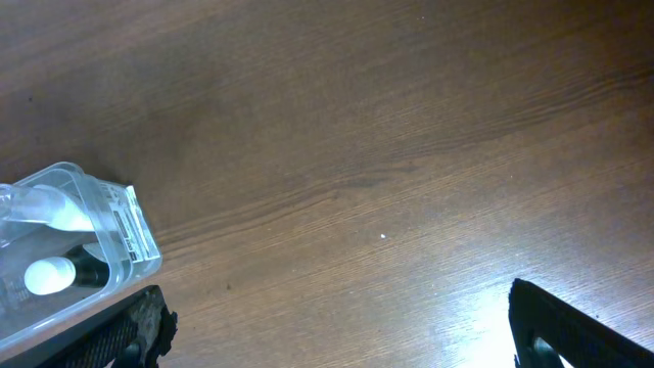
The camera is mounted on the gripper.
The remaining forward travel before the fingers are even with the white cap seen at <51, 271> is 152mm.
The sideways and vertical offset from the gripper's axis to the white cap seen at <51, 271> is 236mm to the left and 116mm down.
